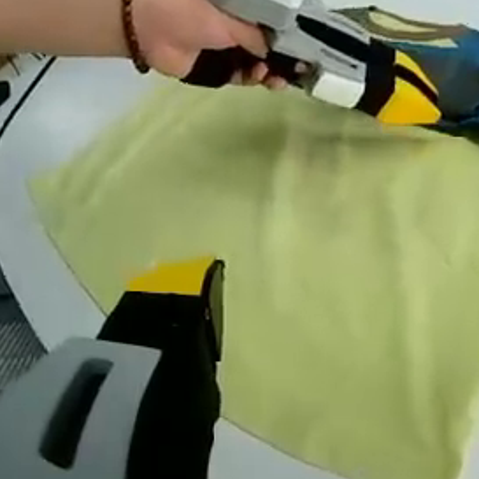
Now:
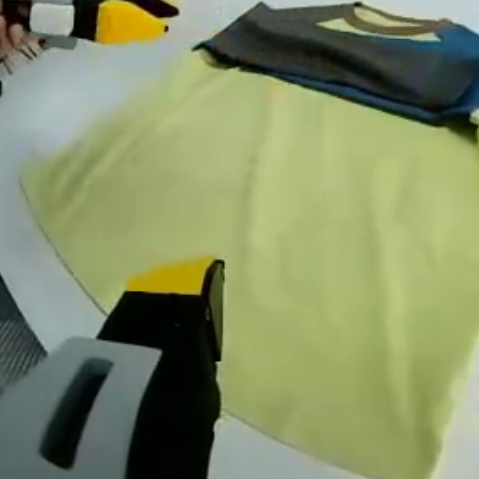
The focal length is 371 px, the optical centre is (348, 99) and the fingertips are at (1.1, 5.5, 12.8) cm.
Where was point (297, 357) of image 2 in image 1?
[315, 368]
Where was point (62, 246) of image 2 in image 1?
[70, 252]
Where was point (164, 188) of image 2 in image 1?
[177, 192]
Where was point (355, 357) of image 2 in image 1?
[374, 369]
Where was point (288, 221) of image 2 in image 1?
[305, 229]
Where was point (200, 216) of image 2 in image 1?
[214, 221]
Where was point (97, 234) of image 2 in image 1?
[107, 239]
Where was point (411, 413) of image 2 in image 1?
[431, 429]
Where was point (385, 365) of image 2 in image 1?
[405, 378]
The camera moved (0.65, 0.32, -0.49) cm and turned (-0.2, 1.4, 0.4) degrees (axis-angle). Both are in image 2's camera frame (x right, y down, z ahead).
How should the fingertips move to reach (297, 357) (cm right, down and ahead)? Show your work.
Match in image 1: (315, 368)
Lens distortion: too large to triangulate
Depth ~ 14.6 cm
Right of the camera ~ -2.4 cm
Down from the camera ~ 12.4 cm
From the fingertips = (right, down, depth) - fingertips = (-2.4, 12.4, 14.6) - (1.1, 5.5, 12.8) = (-3.5, 6.9, 1.8) cm
Between the fingers? no
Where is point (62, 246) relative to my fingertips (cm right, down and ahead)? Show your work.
Match in image 1: (70, 252)
Lens distortion: too large to triangulate
Depth ~ 18.9 cm
Right of the camera ~ -20.2 cm
Down from the camera ~ 10.4 cm
From the fingertips = (right, down, depth) - fingertips = (-20.2, 10.4, 18.9) - (1.1, 5.5, 12.8) = (-21.3, 4.9, 6.1) cm
Between the fingers? no
